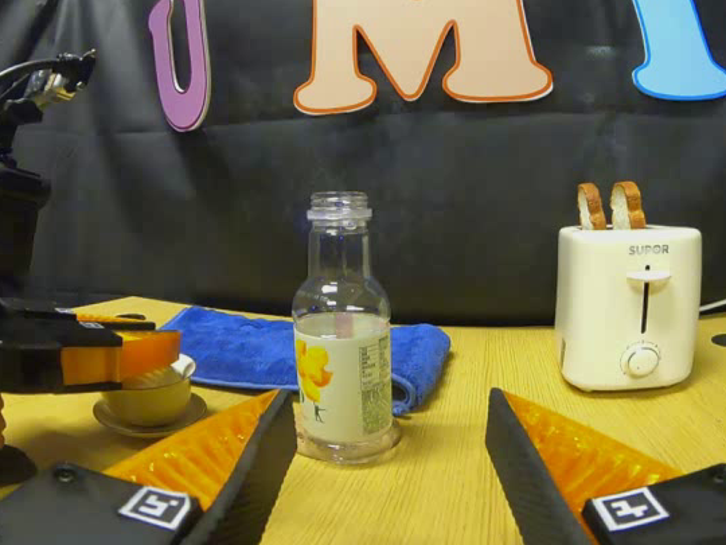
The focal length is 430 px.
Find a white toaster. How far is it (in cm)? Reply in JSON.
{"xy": [629, 308], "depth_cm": 31.6}
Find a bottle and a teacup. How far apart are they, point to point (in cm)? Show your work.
Bottle: pixel (343, 335), depth ≈ 24.0 cm
Teacup: pixel (148, 398), depth ≈ 23.6 cm
Offset across the image ≈ 16.0 cm
Depth offset = 24.0 - 23.6 = 0.4 cm
Total distance = √(offset across the image² + depth offset²) = √(16.0² + 0.4²) = 16.0 cm
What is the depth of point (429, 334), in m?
0.461
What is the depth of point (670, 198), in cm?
50.3
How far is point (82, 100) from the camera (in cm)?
72.1
